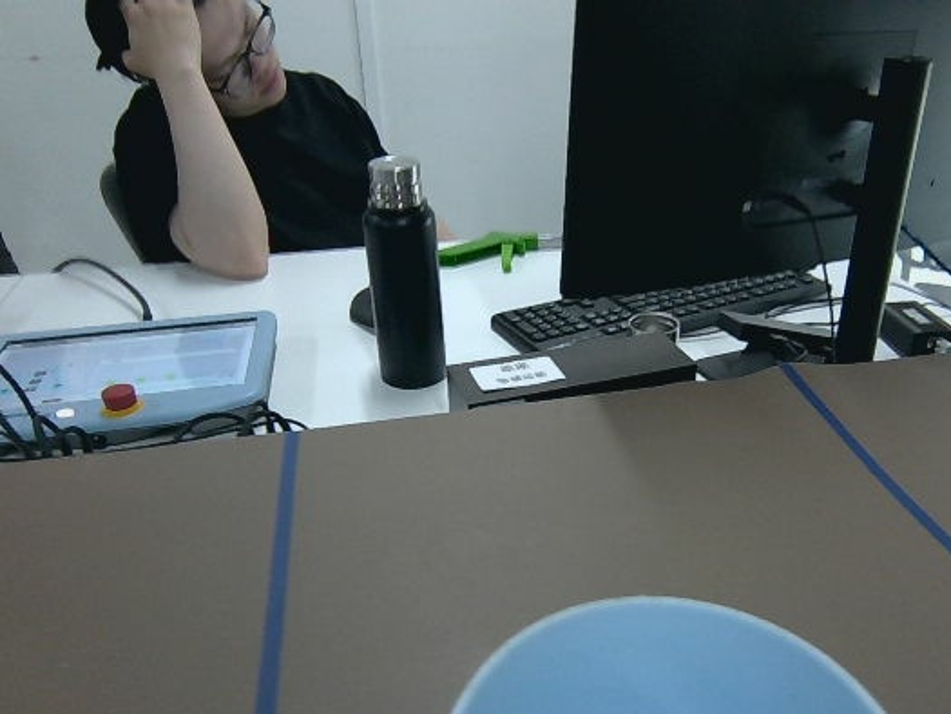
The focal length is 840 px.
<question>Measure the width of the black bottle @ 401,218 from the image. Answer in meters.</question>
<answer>around 0.065 meters</answer>
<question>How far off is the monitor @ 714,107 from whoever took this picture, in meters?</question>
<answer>around 0.691 meters</answer>
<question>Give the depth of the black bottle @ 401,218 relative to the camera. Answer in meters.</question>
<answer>around 0.793 meters</answer>
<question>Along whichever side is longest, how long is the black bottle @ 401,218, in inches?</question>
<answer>around 9.0 inches</answer>
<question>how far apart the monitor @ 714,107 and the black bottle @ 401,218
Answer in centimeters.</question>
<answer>around 30.6 centimeters</answer>
